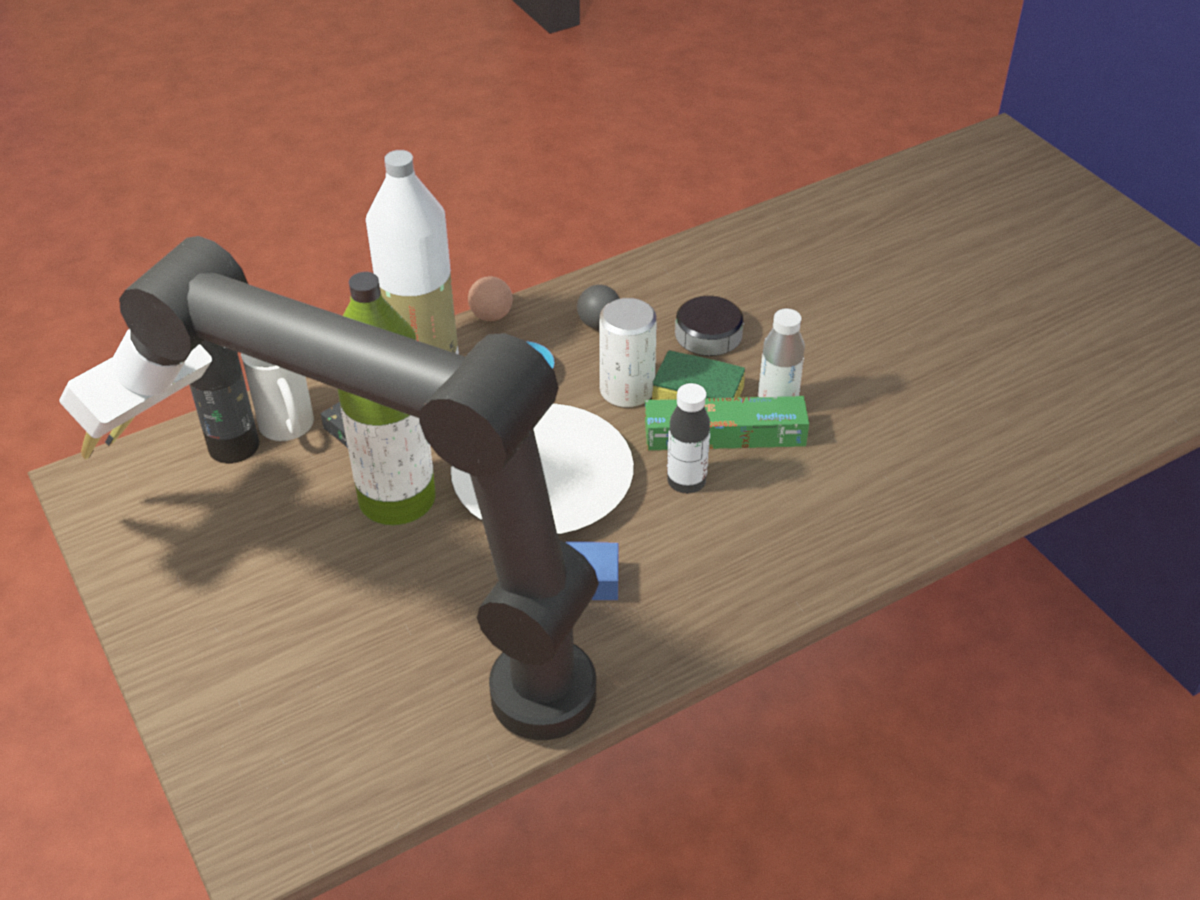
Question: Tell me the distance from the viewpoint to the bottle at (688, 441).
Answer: 5.1 feet.

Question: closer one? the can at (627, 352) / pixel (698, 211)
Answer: The can at (627, 352).

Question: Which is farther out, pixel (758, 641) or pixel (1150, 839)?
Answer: Pixel (1150, 839).

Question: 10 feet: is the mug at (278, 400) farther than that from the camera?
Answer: No.

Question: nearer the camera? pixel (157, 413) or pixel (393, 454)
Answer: Pixel (393, 454).

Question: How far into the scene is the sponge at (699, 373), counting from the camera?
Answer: 5.6 feet.

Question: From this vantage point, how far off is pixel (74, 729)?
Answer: 7.4 feet.

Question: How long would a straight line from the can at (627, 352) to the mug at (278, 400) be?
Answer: 1.3 feet.

